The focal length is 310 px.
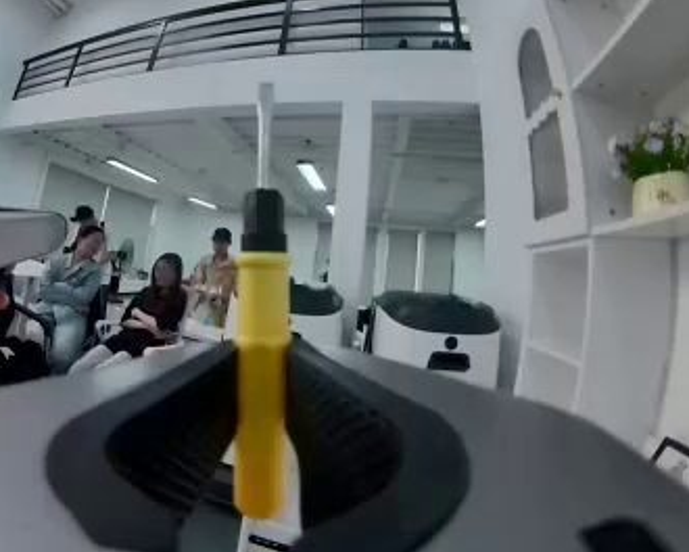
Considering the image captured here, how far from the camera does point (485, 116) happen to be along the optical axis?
6.253 feet

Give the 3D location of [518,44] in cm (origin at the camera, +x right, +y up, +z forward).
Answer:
(58.3, 65.7, 77.8)

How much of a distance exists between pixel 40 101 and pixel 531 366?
5005 mm

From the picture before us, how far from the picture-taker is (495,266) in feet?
5.873

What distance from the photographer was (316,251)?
19.420ft

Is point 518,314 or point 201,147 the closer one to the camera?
point 518,314

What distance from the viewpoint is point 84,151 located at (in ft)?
12.377

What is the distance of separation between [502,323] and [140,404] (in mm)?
1788

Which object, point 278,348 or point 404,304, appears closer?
point 278,348

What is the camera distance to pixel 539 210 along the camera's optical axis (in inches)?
31.21

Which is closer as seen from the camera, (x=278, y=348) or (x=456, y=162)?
(x=278, y=348)

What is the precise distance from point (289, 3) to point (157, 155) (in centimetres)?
306.8

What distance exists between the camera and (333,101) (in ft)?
6.756

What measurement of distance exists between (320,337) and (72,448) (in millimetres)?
1321

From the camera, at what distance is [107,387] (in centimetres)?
6.6

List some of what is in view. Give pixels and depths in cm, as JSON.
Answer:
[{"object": "screwdriver", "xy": [257, 360], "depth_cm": 10.9}]

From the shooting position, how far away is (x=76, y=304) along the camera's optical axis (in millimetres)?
1616

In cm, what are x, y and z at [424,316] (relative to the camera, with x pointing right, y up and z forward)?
(31.6, -16.4, 130.0)
